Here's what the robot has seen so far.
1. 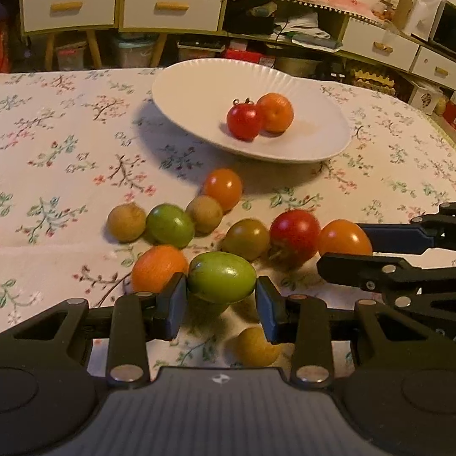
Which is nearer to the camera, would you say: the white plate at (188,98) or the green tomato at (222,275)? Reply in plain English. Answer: The green tomato, by the look of it.
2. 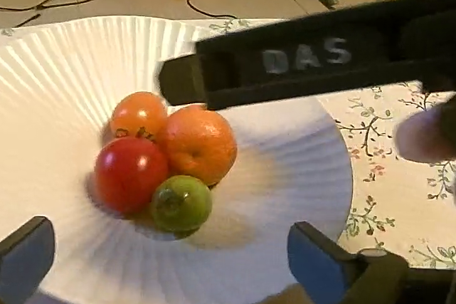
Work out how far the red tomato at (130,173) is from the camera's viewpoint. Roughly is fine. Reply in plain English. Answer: 22 centimetres, roughly.
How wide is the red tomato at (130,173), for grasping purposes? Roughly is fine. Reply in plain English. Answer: Best guess: 3 centimetres.
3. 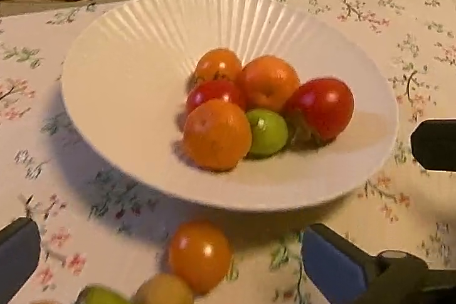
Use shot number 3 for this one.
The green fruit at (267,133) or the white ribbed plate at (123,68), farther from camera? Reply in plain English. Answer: the white ribbed plate
